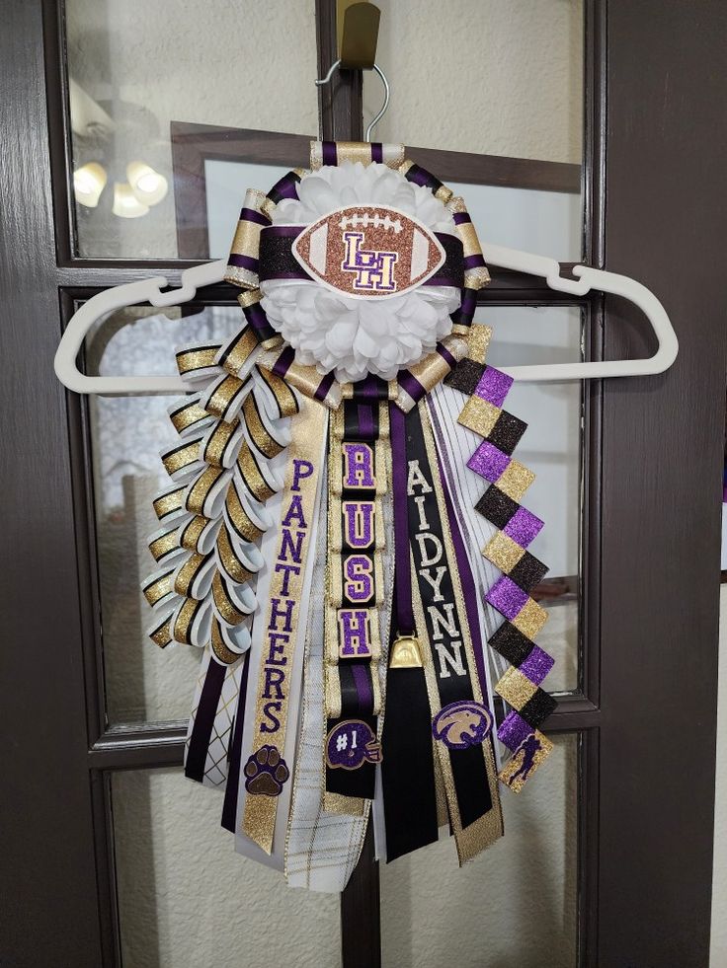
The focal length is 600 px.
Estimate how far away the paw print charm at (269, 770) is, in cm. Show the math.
Opposite edges: (266, 745), (266, 796)
Actual size ≈ 4.1 cm
Size in pixels = 796 − 745 = 51 px
Distance = focal length × actual size ÷ size in pixels = 600 × 4.1 ÷ 51 = 48.2 cm
